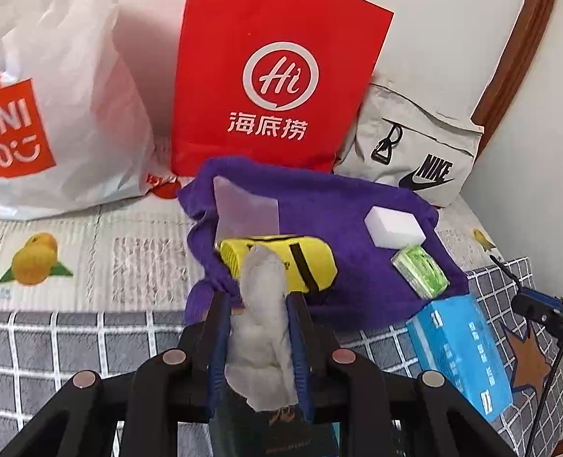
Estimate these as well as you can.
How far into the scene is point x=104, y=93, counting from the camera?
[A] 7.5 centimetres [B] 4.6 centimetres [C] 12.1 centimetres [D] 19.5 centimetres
[D]
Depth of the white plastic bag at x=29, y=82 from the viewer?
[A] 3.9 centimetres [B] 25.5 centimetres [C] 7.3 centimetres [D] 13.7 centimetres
[D]
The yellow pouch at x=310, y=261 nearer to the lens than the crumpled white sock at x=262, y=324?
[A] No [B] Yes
[A]
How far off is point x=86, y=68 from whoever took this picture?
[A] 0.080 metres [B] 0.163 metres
[B]
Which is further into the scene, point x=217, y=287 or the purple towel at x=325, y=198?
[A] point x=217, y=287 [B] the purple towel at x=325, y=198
[B]
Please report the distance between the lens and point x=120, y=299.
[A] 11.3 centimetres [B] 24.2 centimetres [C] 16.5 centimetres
[B]
